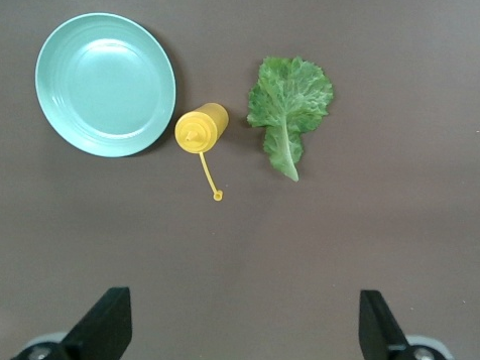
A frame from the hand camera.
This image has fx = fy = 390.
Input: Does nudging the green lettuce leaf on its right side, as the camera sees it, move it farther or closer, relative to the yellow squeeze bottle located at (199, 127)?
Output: closer
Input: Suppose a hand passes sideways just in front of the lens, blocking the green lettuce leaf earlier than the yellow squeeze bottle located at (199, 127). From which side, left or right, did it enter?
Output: right
